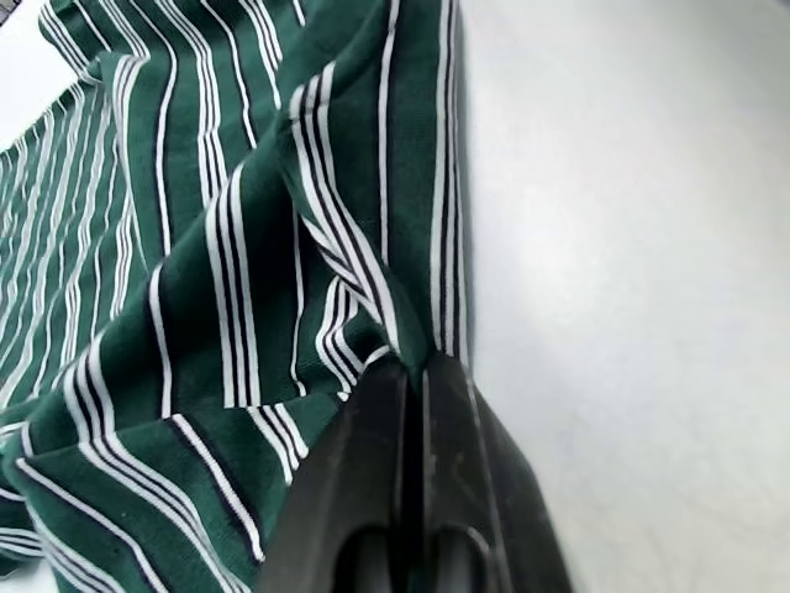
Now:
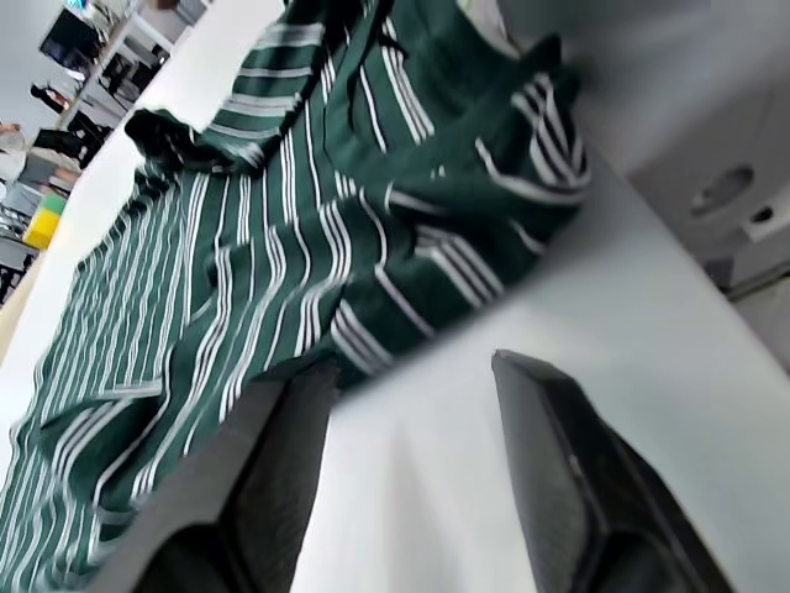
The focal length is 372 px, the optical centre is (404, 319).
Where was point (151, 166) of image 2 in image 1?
[83, 55]
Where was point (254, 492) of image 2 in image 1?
on the gripper
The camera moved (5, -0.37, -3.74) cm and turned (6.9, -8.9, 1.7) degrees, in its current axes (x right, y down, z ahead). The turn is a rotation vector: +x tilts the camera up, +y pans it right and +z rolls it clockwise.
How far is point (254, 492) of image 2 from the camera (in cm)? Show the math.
In image 1: it moves with the camera, so can't triangulate
Estimated depth ≈ 5.7 cm
